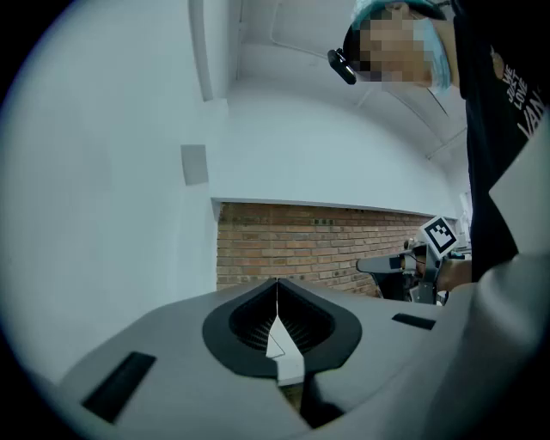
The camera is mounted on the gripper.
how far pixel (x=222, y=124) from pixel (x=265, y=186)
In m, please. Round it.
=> 0.60 m.
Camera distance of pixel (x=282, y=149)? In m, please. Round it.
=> 0.94 m.
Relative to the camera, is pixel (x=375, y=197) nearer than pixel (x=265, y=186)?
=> No.
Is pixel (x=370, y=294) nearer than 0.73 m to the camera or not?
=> No.
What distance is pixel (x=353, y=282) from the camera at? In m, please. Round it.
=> 0.92 m.
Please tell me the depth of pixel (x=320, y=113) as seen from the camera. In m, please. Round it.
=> 1.18 m.
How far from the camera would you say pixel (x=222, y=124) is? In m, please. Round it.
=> 0.82 m.
